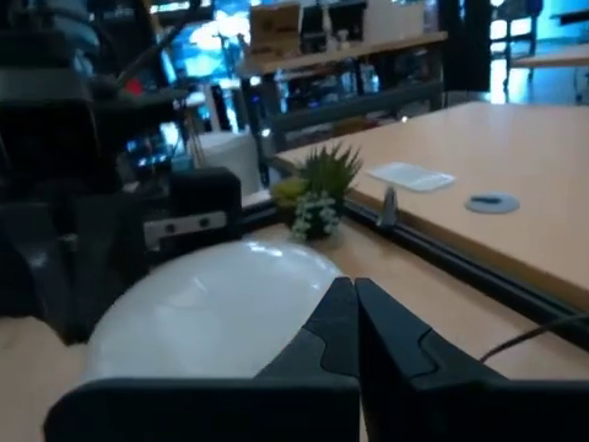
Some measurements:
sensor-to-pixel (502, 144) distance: 81.6 centimeters
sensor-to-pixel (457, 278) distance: 41.9 centimeters
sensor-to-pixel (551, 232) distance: 46.3 centimeters
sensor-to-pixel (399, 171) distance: 75.9 centimeters
